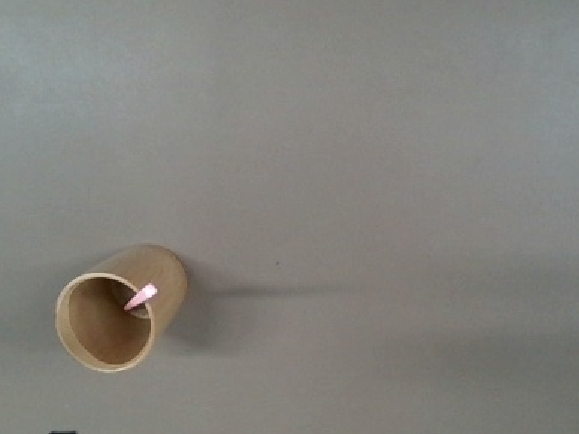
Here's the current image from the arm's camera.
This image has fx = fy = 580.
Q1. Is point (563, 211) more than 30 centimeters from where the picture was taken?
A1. Yes

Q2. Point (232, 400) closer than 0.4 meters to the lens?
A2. No

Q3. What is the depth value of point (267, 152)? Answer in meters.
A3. Approximately 0.554 meters

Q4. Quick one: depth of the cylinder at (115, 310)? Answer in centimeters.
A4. Approximately 53.6 centimeters

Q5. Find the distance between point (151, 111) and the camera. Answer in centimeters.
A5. Approximately 55.1 centimeters

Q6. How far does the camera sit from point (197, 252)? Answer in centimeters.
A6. Approximately 57.0 centimeters

